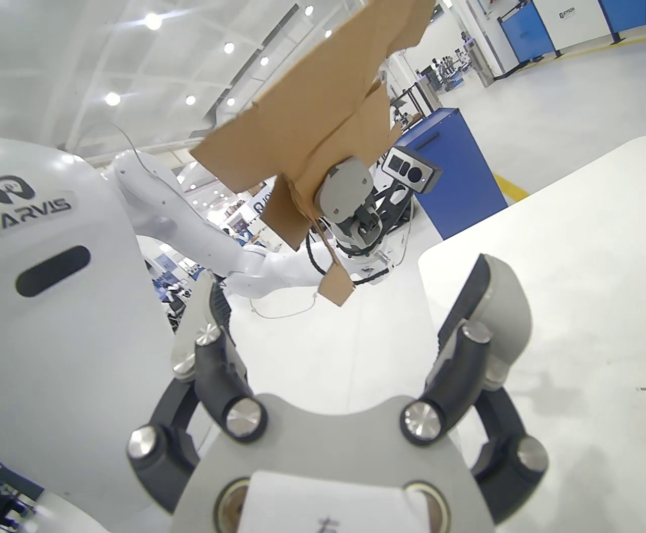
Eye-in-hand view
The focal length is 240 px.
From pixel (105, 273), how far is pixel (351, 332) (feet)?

5.3 ft

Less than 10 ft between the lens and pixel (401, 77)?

No

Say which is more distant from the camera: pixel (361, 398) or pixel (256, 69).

Pixel (256, 69)

